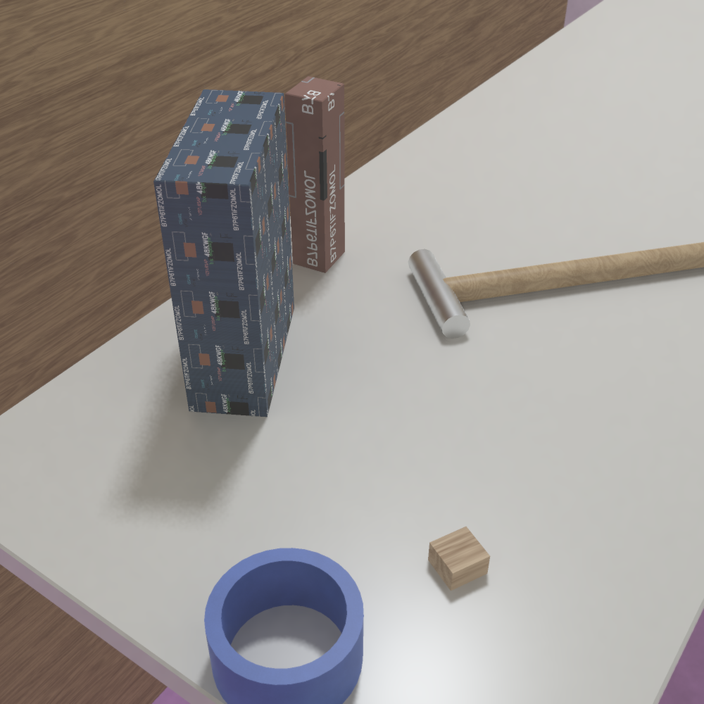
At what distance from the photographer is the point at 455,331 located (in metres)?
0.826

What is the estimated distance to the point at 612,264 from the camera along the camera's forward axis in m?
0.882

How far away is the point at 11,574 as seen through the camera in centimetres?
114.4

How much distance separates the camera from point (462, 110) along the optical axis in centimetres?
119.9

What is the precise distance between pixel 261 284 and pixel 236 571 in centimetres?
21.8

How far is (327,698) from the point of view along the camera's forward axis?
53.7 centimetres

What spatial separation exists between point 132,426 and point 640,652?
0.419 m

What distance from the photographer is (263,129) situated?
676mm

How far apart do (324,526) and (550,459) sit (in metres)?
0.188

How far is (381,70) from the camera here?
55.85 inches

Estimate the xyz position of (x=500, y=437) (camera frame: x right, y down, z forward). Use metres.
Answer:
(0.119, 0.069, 0.733)

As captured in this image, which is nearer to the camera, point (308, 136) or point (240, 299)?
point (240, 299)

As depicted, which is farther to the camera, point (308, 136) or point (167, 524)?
point (308, 136)

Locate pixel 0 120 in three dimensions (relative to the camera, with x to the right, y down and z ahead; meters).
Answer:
(-0.341, -0.225, 0.883)

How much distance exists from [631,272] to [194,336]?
0.441m

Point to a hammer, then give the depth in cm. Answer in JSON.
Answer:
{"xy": [537, 278], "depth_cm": 86.9}

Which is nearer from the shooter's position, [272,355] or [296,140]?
[272,355]

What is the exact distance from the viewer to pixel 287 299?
2.683 feet
